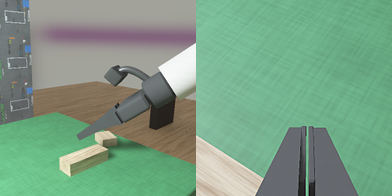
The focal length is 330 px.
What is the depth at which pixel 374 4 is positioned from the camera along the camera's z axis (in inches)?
9.98

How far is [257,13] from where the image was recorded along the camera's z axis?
25.5cm

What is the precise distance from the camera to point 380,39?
0.760 ft

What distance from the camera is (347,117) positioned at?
197 millimetres

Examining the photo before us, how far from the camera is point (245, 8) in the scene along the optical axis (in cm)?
25.9

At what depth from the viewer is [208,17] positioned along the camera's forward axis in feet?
0.837

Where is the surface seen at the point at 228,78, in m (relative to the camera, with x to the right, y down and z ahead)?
(-0.043, -0.013, 0.220)

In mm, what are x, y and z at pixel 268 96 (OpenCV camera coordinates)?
(-16, -1, 209)

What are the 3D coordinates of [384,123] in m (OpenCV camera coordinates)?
(0.053, 0.015, 0.193)

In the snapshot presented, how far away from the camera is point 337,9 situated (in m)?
0.252

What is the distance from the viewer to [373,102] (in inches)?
7.95

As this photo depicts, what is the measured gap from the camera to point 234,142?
0.192 meters
